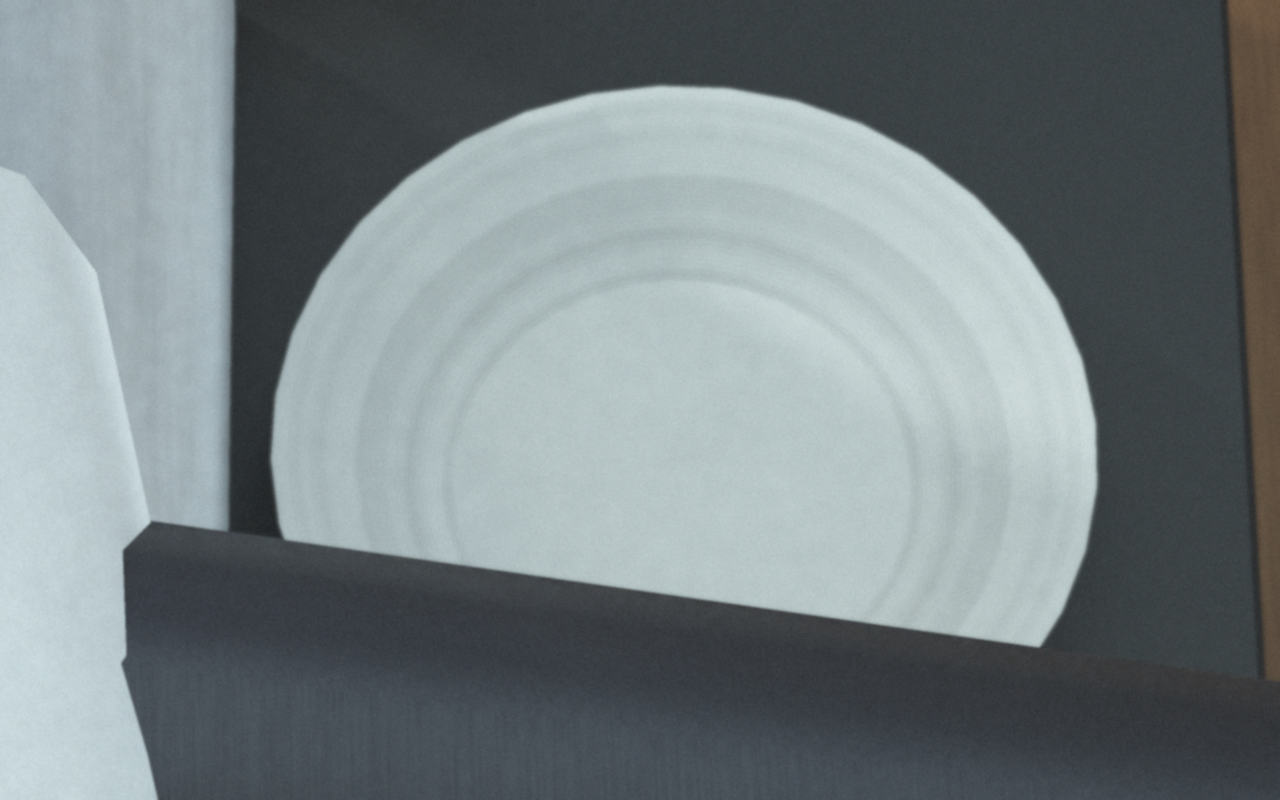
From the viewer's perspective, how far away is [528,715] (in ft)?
1.53

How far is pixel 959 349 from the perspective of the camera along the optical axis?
3.066ft

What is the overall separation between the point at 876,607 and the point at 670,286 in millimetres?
84

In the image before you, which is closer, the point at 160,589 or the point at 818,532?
the point at 160,589

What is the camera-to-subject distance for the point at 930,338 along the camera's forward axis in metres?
0.94

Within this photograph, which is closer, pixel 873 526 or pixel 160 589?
pixel 160 589

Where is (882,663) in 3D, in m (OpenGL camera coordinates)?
(0.026, -0.029, -0.495)

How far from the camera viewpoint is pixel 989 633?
35.41 inches

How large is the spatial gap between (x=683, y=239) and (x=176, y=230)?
0.18 m

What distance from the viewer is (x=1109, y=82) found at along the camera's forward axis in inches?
38.53

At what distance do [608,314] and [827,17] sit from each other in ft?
0.29

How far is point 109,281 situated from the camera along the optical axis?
647 millimetres

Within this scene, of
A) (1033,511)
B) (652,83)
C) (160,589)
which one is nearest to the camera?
(160,589)

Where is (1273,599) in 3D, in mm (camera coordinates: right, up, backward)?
(222, -70, -1601)

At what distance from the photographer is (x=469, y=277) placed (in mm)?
941

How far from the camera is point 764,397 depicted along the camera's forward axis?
0.94 m

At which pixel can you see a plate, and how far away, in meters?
(697, 372), 0.940 meters

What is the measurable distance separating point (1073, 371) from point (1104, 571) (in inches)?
1.63
